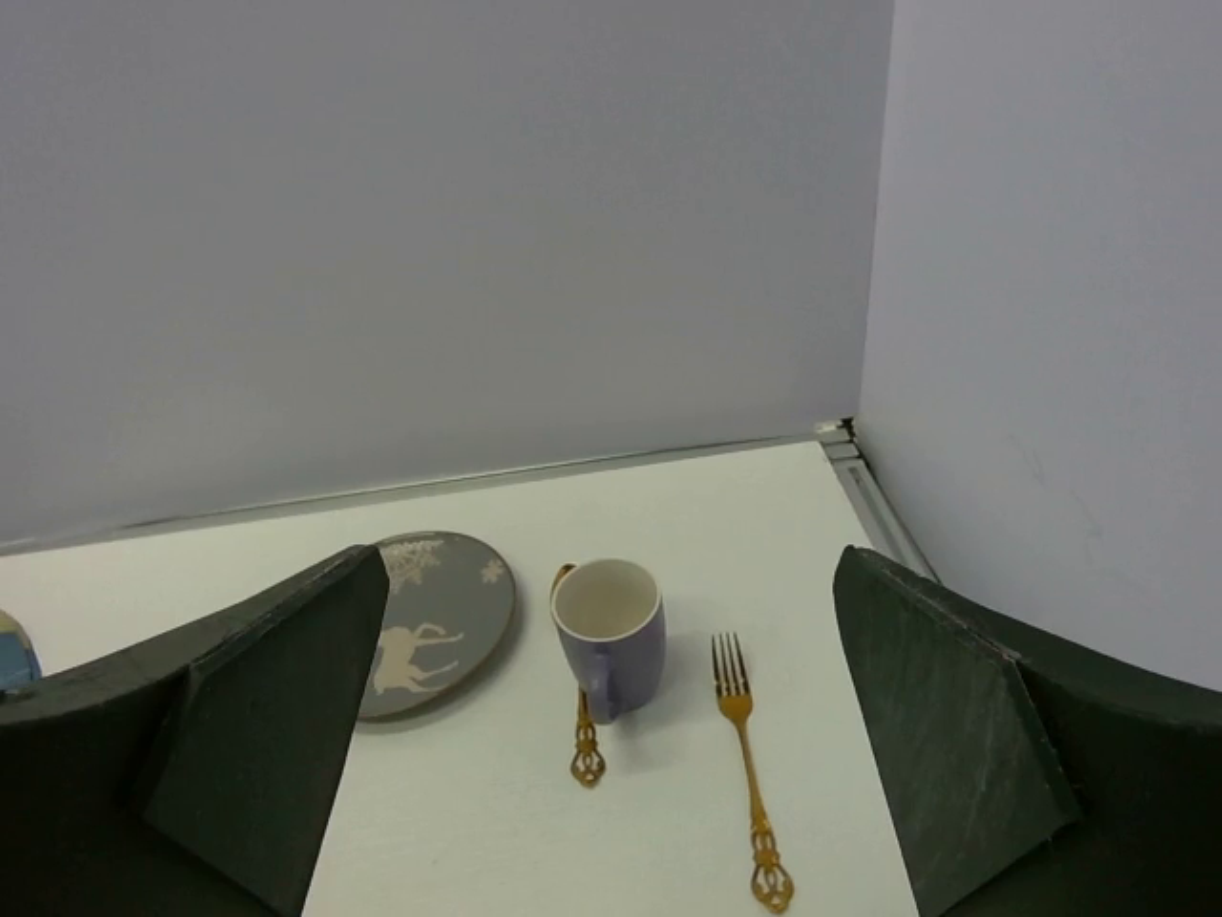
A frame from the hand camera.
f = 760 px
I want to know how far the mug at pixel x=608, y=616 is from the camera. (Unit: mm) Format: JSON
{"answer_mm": 575}
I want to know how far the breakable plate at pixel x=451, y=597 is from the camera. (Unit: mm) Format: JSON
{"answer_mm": 691}
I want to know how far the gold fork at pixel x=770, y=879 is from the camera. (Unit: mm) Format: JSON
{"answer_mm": 472}
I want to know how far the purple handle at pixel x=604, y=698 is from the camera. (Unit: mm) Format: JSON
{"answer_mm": 512}
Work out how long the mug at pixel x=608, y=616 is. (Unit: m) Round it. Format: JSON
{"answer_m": 0.12}
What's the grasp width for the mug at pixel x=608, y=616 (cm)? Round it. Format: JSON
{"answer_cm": 7}
